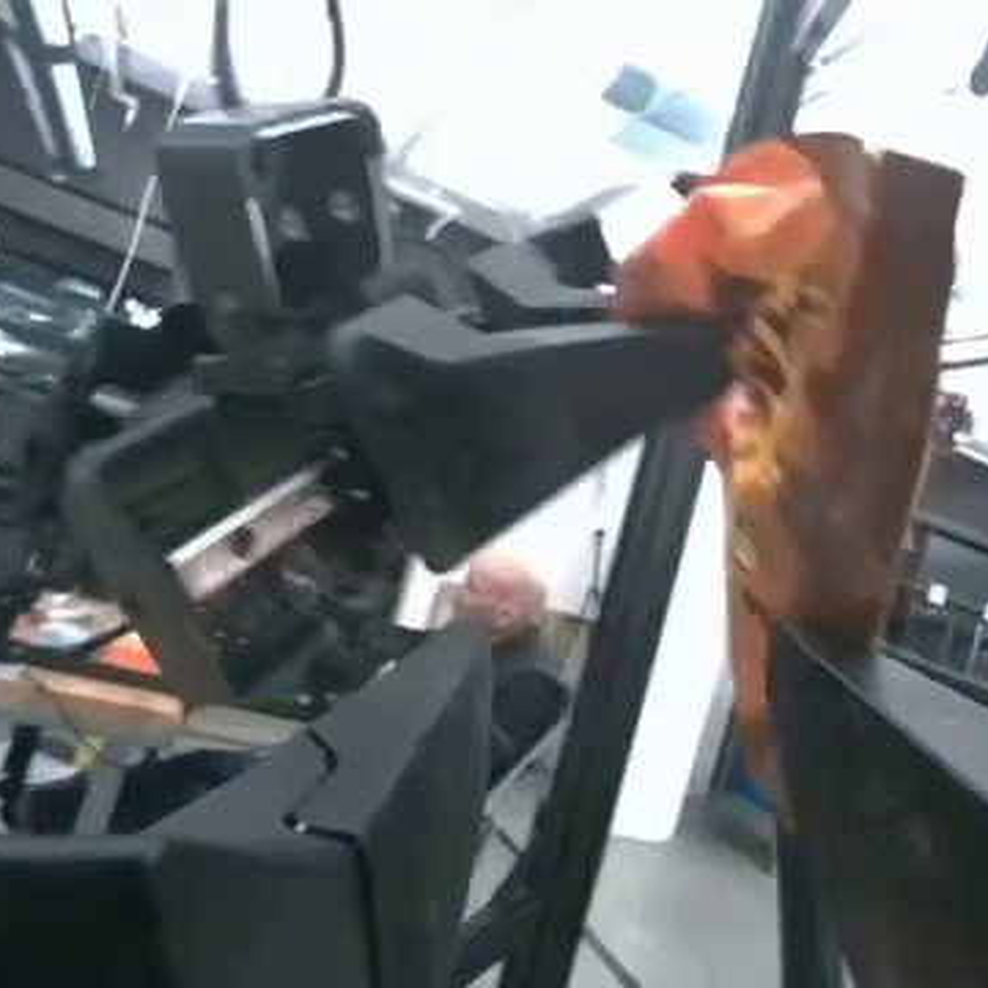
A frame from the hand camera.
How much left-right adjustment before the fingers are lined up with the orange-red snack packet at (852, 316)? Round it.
2 centimeters to the right

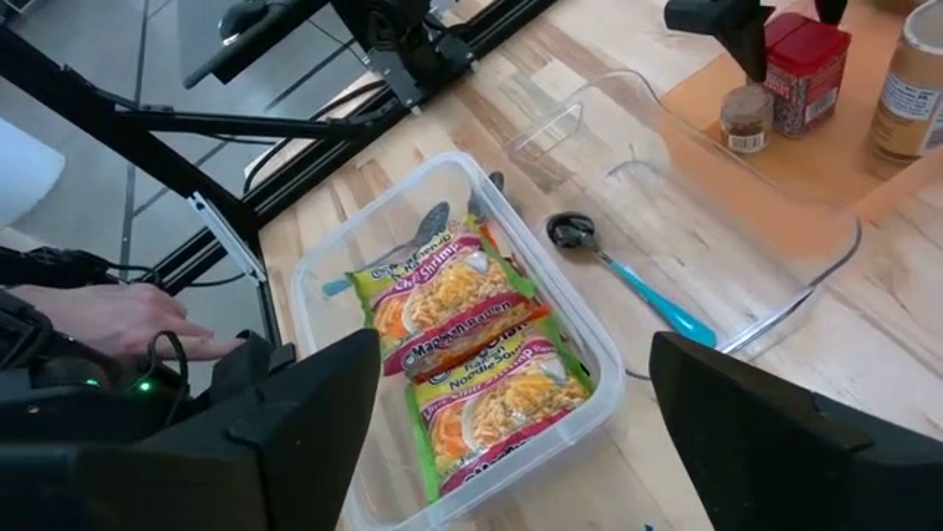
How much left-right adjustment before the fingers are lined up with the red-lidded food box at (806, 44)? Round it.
26 centimeters to the right

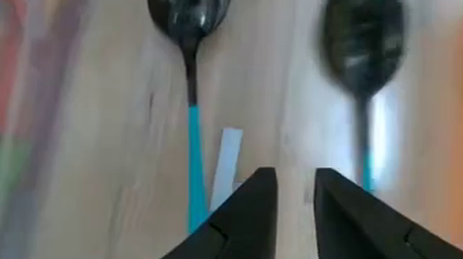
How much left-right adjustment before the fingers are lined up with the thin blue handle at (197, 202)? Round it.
4 centimeters to the left

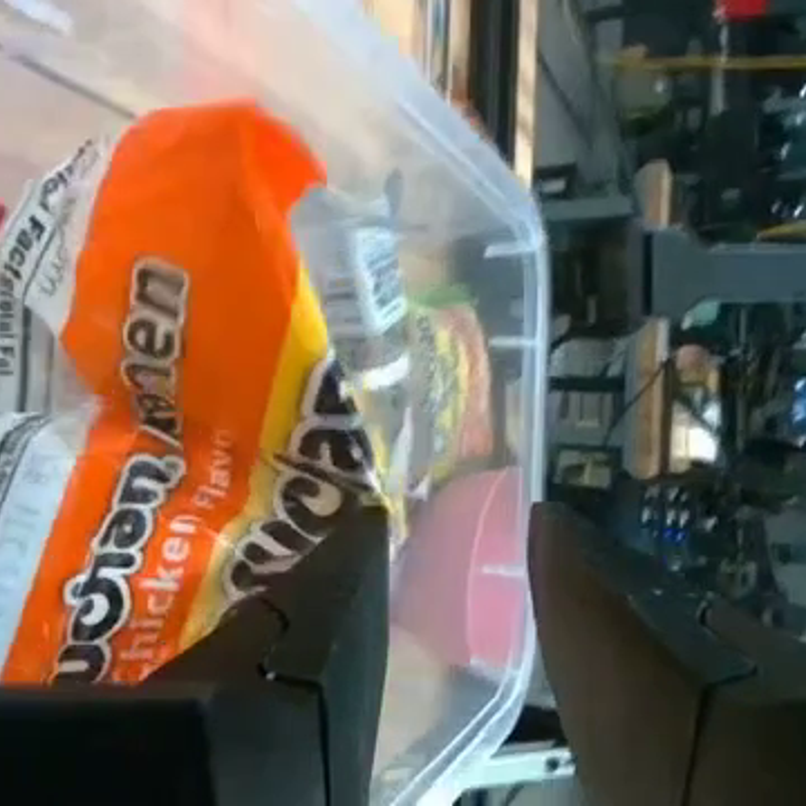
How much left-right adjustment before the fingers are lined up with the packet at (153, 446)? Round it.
5 centimeters to the left

